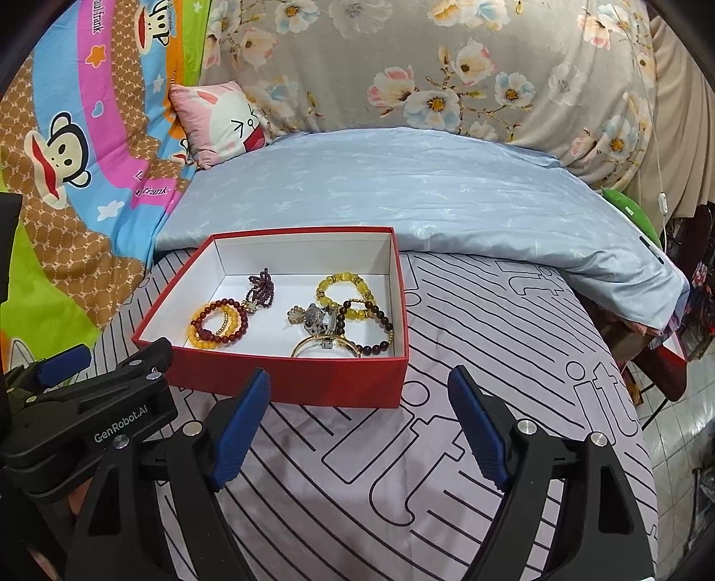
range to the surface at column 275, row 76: 30.1 inches
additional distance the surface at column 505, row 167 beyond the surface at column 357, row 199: 10.5 inches
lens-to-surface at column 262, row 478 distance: 6.4 inches
